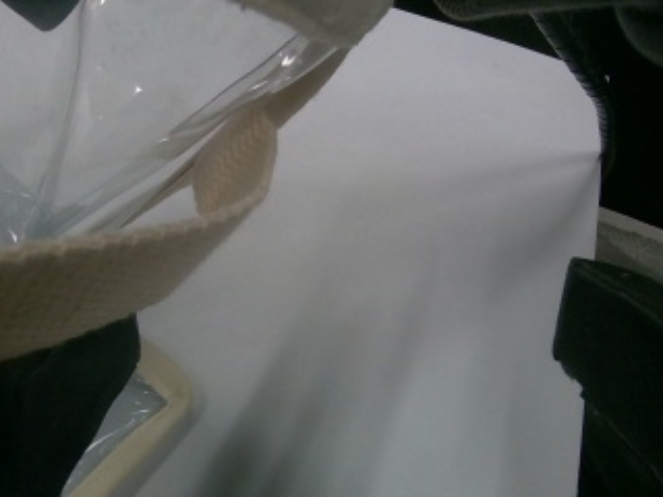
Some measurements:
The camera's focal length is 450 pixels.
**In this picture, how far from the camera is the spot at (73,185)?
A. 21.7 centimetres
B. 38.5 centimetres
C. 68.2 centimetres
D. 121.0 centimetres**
A

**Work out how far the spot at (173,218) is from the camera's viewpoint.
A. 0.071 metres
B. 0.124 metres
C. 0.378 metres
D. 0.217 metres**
D

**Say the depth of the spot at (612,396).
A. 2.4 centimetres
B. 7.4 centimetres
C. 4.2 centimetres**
B

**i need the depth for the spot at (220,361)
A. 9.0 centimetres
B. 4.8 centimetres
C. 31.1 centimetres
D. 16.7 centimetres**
D

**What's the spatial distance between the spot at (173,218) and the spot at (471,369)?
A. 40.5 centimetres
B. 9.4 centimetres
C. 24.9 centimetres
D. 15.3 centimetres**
D

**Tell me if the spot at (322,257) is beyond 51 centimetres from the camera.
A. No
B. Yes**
A

